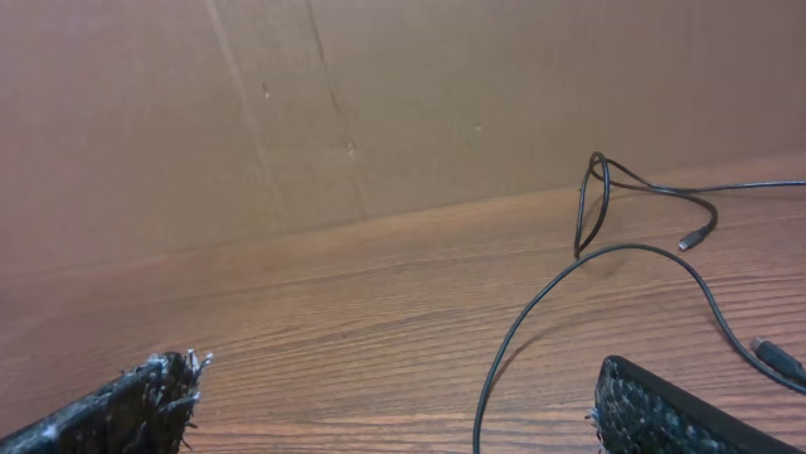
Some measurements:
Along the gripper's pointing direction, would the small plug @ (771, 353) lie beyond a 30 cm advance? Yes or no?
no
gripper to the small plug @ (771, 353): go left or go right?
right
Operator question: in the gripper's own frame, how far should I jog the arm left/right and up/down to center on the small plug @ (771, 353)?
24.7 cm right, then 11.9 cm down
